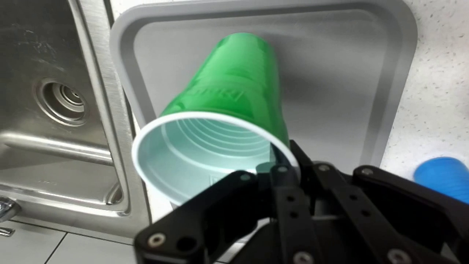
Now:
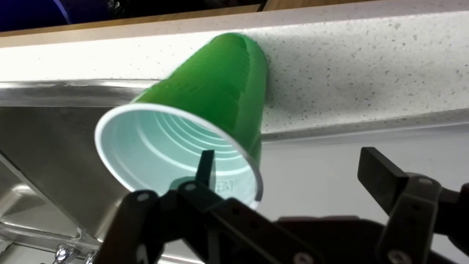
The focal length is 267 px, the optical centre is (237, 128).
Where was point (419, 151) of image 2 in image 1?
[305, 38]
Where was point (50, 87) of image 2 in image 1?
out of view
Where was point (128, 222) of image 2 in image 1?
on the gripper
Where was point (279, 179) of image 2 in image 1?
[181, 70]
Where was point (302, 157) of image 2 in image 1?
[205, 40]
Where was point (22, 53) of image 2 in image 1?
out of view
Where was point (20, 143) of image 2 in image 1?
out of view
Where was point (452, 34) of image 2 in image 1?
out of view
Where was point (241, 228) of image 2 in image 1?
on the gripper
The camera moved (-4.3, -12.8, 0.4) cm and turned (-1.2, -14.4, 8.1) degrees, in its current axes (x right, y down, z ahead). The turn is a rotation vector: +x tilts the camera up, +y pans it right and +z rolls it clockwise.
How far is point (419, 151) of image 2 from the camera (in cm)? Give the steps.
Same point in image 1: (305, 38)
Lens distortion: small
Corrected for the turn = (305, 38) rotated by (1.2, 14.4, -8.1) degrees = (368, 8)
Shift in y = 8 − 151 = -143 px
Pixels from centre = 8 − 128 = -120 px
Depth = (focal length × move down − pixels from centre × move ahead) ÷ shift = (267 × (-12.8) − (-120) × 0.4) ÷ (-143) = (-3417.6 − (-48)) ÷ (-143) = -3369.6 ÷ (-143) = 23.6 cm
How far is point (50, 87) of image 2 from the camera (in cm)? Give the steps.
Same point in image 1: out of view, so can't triangulate
Depth ≈ 30.0 cm
